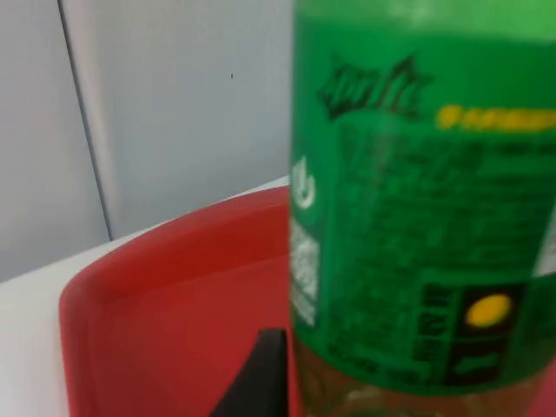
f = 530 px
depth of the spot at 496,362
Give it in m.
roughly 0.094 m
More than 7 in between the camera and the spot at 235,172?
yes
